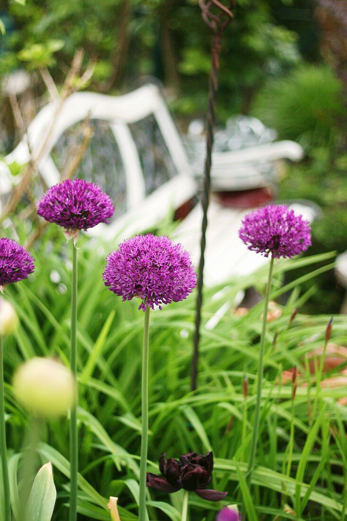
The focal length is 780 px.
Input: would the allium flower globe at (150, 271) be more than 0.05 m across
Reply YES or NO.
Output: YES
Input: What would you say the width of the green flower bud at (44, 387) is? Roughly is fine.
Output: 0.04 m
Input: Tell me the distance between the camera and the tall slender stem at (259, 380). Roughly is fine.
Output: 0.84 m
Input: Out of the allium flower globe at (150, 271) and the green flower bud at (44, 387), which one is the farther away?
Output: the allium flower globe
